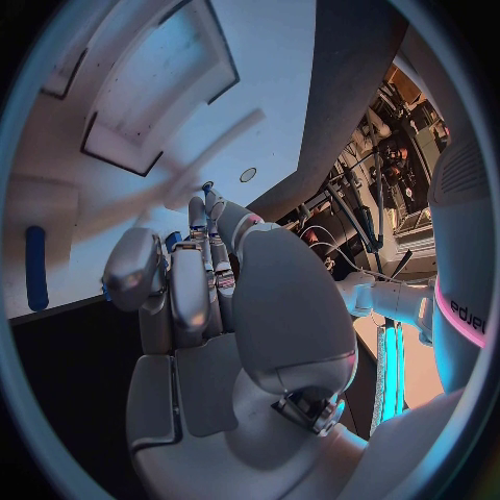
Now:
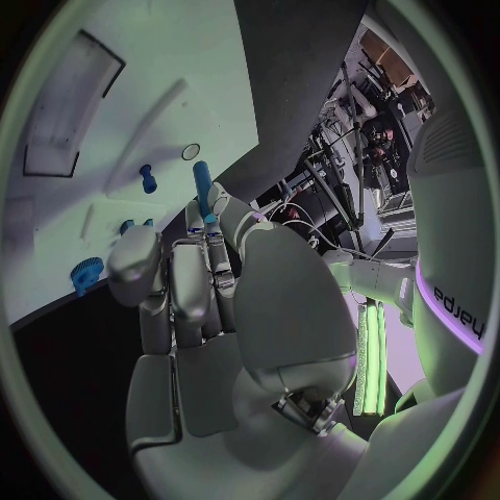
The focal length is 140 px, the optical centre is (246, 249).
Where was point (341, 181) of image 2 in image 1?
[361, 204]
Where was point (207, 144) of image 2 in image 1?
[261, 168]
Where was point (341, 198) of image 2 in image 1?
[361, 220]
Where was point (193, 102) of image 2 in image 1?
[262, 131]
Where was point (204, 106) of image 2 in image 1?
[269, 136]
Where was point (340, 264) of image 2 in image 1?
[362, 286]
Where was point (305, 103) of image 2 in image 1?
[338, 135]
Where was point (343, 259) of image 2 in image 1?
[365, 281]
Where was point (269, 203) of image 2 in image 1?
[286, 224]
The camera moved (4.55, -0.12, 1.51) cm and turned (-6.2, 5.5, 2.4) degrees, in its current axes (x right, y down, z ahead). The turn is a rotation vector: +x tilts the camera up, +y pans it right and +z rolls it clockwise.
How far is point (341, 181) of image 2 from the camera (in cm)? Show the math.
Match in image 1: (361, 204)
Lens distortion: too large to triangulate
Estimated depth ~ 52.6 cm
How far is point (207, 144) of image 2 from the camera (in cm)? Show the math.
Match in image 1: (261, 168)
Lens distortion: too large to triangulate
Estimated depth ~ 14.6 cm
